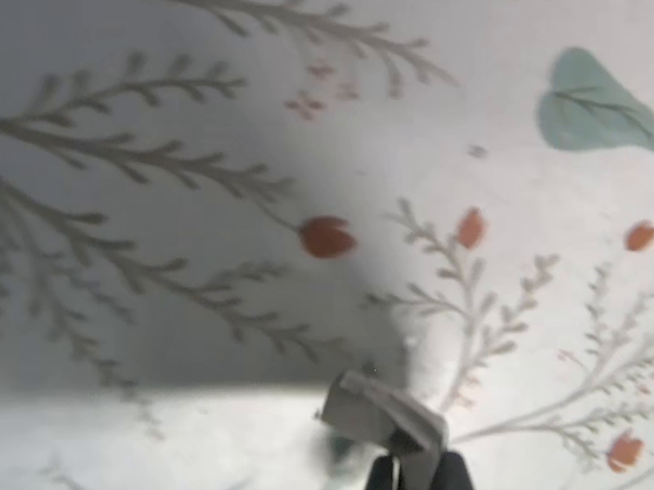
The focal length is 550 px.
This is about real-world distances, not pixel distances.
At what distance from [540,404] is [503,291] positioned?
0.031m

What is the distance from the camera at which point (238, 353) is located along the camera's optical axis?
103mm

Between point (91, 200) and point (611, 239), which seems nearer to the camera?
point (91, 200)

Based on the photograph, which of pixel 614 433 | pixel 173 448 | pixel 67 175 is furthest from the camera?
pixel 614 433

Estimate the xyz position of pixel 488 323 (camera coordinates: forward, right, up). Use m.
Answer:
(0.113, 0.034, -0.015)

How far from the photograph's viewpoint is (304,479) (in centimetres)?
11.6

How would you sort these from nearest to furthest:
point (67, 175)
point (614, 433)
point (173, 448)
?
1. point (67, 175)
2. point (173, 448)
3. point (614, 433)

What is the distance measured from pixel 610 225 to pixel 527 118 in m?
0.032

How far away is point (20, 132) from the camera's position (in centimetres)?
8.4

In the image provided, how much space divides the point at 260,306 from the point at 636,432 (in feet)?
0.329

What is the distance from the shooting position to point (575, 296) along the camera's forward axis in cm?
11.5

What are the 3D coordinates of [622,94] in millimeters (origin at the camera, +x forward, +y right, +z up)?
(99, 58, 28)

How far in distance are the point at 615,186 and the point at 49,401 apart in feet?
0.356

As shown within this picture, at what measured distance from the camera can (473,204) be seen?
10.2 cm

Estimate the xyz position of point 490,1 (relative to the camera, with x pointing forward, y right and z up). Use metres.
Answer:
(0.088, 0.028, 0.039)

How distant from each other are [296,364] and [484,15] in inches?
2.66

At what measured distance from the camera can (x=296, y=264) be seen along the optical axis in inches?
3.91

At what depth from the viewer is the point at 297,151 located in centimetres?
9.2

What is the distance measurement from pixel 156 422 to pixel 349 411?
3.3 centimetres

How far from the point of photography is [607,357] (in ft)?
0.402

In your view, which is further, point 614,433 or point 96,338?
point 614,433

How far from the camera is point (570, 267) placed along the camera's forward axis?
11.1cm

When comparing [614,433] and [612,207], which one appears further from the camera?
[614,433]
